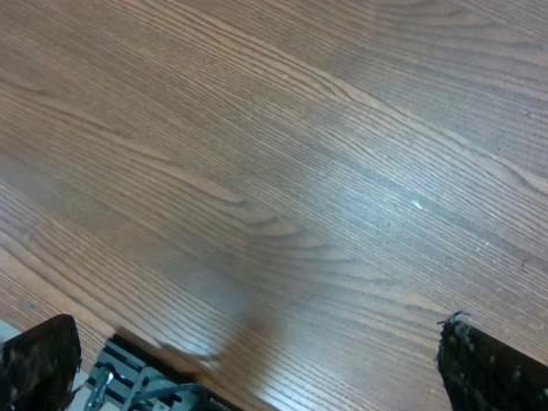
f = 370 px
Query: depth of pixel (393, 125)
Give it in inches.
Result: 15.5 in
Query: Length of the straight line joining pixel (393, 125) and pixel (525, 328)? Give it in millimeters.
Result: 247 mm
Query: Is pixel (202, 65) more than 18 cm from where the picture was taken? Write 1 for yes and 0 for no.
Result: 1
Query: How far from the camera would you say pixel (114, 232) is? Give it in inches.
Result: 16.4 in
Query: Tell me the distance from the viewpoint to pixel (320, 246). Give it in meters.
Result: 0.398 m
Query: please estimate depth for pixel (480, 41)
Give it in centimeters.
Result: 38.8 cm
